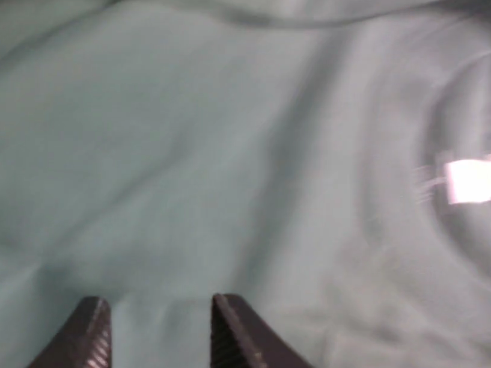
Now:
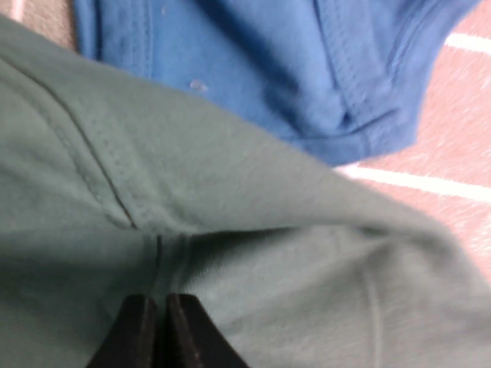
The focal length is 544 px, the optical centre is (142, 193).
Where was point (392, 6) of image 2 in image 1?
out of view
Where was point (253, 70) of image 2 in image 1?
out of view
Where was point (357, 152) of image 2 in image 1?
out of view
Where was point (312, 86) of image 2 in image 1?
out of view
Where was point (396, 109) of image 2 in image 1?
out of view
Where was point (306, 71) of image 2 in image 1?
out of view
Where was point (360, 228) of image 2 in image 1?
out of view
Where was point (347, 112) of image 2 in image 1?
out of view
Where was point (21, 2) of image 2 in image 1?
out of view
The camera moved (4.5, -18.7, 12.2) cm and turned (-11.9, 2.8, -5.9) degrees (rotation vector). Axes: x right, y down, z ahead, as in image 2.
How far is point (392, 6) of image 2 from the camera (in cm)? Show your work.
Same point in image 1: out of view, so can't triangulate
Depth by eye ≈ 14.3 cm
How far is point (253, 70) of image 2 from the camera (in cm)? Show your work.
Same point in image 1: out of view, so can't triangulate
Depth by eye ≈ 14.3 cm
